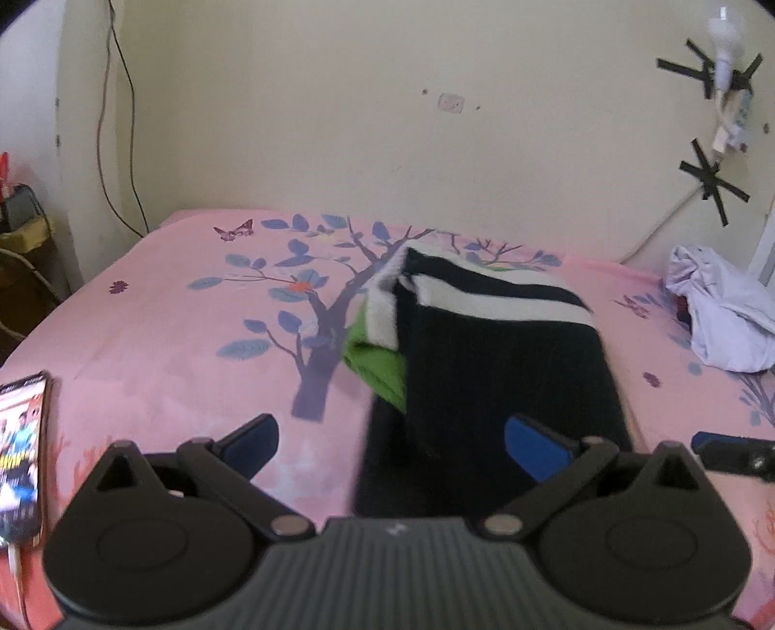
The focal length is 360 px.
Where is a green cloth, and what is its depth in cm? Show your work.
Location: (380, 368)
Endpoints: (358, 375), (394, 350)
Apparent size = √((394 − 358)² + (375 − 350)²) = 44 px
True size ≈ 3.0 cm
Distance from the camera = focal length × true size / apparent size = 360 × 3.0 / 44 = 24.5 cm
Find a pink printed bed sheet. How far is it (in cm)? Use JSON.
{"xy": [219, 322], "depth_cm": 31.1}
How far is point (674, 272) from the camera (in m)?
0.48
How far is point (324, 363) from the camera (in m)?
0.29
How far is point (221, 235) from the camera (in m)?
0.47
